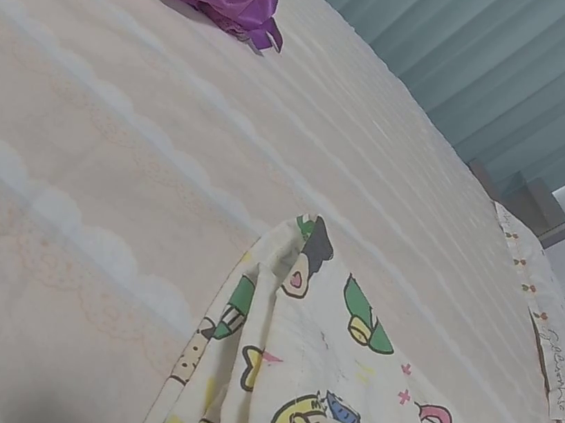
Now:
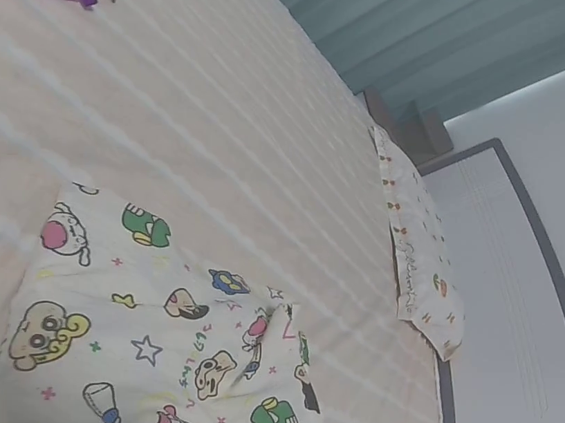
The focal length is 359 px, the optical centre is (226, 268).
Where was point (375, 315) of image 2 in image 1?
[540, 419]
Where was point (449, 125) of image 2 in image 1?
[558, 195]
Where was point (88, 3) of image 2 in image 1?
[259, 46]
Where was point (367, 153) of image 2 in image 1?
[495, 231]
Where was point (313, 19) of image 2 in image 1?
[418, 92]
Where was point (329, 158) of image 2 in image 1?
[477, 239]
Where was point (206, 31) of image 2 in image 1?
[359, 95]
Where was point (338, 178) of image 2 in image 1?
[488, 261]
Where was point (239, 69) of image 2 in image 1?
[394, 138]
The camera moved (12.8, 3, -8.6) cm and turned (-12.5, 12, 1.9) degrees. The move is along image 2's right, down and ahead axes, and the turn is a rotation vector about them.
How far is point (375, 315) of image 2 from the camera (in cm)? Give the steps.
Same point in image 1: (540, 419)
Lens distortion: too large to triangulate
Estimated depth ≈ 69.2 cm
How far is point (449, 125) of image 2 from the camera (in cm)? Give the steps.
Same point in image 1: (558, 195)
Lens distortion: too large to triangulate
Estimated depth ≈ 152.4 cm
